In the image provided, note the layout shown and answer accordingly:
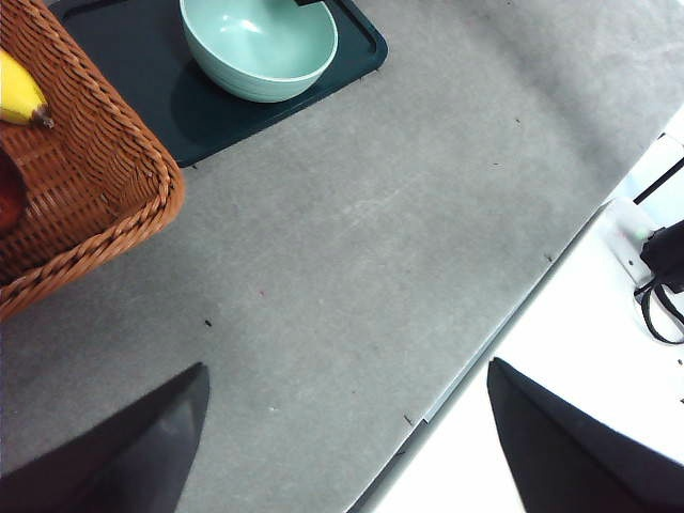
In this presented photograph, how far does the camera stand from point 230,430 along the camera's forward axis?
31.0 centimetres

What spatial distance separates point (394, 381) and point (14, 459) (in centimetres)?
23.8

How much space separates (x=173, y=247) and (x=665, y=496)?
323 mm

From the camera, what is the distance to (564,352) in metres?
0.43

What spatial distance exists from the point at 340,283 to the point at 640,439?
296mm

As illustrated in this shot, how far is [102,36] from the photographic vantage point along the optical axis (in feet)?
1.25

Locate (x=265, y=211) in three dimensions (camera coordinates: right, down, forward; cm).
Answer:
(-6.6, -3.6, 37.8)

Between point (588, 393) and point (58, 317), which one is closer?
point (58, 317)

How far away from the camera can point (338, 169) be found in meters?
0.42

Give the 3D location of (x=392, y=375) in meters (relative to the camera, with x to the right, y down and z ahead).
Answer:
(0.032, 0.089, 0.363)

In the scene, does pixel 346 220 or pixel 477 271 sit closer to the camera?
pixel 346 220

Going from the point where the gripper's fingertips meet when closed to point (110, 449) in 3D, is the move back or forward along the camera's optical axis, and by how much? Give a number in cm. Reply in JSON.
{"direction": "back", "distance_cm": 4.1}

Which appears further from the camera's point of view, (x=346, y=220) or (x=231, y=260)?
(x=346, y=220)

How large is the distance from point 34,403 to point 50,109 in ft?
0.61

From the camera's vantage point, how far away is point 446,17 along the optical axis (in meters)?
0.55

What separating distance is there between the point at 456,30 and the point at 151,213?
0.43 metres

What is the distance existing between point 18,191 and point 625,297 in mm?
507

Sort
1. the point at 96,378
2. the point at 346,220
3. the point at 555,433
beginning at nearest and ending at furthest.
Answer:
the point at 555,433 → the point at 96,378 → the point at 346,220

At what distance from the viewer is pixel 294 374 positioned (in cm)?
33.7

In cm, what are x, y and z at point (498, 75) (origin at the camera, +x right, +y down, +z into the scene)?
(16.6, -20.4, 54.6)

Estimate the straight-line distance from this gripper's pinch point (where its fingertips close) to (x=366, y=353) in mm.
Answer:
243

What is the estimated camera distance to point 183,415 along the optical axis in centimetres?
10.5

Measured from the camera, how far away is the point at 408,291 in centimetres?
39.6

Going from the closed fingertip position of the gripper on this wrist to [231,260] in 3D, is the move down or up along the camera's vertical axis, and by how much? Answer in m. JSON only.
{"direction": "up", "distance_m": 0.028}

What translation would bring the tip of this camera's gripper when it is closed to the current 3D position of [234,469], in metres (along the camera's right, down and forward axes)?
(-0.072, 0.102, 0.179)

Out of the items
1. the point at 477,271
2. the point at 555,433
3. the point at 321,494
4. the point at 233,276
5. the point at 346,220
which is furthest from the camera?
the point at 477,271

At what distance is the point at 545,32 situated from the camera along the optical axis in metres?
0.61
